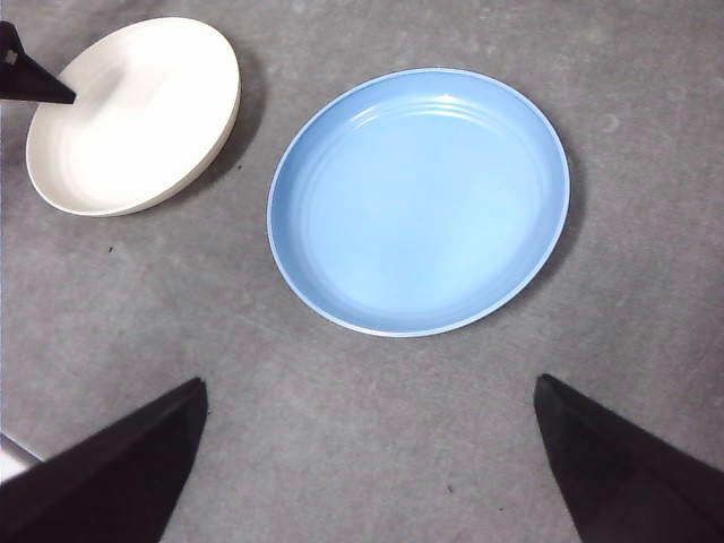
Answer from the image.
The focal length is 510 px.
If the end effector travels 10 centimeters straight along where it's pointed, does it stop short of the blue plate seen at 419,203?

yes

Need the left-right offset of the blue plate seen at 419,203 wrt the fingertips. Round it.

My estimate is 3 centimeters to the right.

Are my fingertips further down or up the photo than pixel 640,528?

The fingertips are further up in the photo.

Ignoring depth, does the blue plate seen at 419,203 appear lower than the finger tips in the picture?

No.

